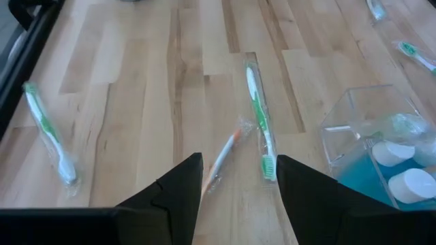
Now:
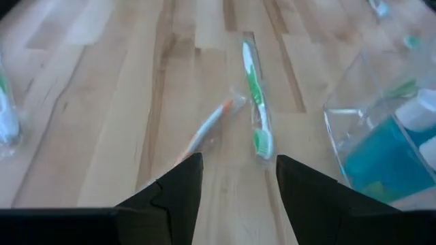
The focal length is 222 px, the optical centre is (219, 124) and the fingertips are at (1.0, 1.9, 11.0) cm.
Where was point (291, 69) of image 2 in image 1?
[291, 89]
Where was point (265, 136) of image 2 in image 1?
[270, 161]
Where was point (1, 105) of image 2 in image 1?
[58, 154]
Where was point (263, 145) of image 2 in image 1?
[269, 170]
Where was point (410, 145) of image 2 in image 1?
[380, 178]
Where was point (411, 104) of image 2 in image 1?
[382, 147]
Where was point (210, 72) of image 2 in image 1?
[219, 100]
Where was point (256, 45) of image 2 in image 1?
[258, 66]
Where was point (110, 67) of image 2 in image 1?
[134, 103]
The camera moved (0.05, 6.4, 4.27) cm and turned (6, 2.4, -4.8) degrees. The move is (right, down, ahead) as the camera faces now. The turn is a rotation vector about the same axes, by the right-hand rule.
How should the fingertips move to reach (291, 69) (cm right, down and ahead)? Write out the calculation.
Match in image 1: (291, 89)
Lens distortion: small
With the camera's turn undone = (291, 89) rotated by (-6, -2.4, 4.8) degrees = (282, 118)
Shift in y = 118 - 69 = 49 px
Pixels from centre = 118 - 124 = -6 px
Depth = (focal length * move down - pixels from centre * move ahead) / shift = (222 * 6.4 - (-6) * 4.27) / 49 = (1420.8 - (-25.62)) / 49 = 1446.42 / 49 = 29.5 cm
Right of the camera = (x - centre x) * depth / focal length = (291 - 219) * 29.5 / 222 = 9.6 cm
Down from the camera = (y - centre y) * depth / focal length = (69 - 124) * 29.5 / 222 = -7.3 cm
Offset = (right, down, depth) - fingertips = (9.6, -7.3, 29.5) - (1.0, 1.9, 11.0) = (8.6, -9.2, 18.5) cm
Would the fingertips close on that exact spot? no
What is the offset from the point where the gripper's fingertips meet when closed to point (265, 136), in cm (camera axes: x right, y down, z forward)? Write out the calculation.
Match in image 1: (270, 161)
Lens distortion: small
With the camera's turn undone = (270, 161) rotated by (-6, -2.4, 4.8) degrees = (257, 189)
Shift in y = 189 - 136 = 53 px
Pixels from centre = 189 - 124 = 65 px
Depth = (focal length * move down - pixels from centre * move ahead) / shift = (222 * 6.4 - 65 * 4.27) / 53 = (1420.8 - 277.55) / 53 = 1143.25 / 53 = 21.6 cm
Right of the camera = (x - centre x) * depth / focal length = (265 - 219) * 21.6 / 222 = 4.5 cm
Down from the camera = (y - centre y) * depth / focal length = (136 - 124) * 21.6 / 222 = 1.2 cm
Offset = (right, down, depth) - fingertips = (4.5, 1.2, 21.6) - (1.0, 1.9, 11.0) = (3.5, -0.7, 10.6) cm
Would the fingertips close on that exact spot? no
